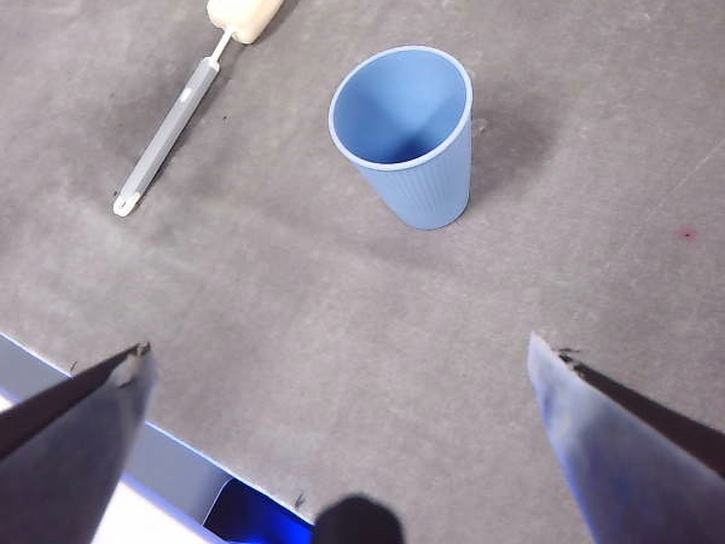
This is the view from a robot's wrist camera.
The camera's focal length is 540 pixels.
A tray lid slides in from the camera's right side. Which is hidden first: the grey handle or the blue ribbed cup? The blue ribbed cup.
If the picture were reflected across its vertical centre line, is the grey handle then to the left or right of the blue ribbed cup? Right.
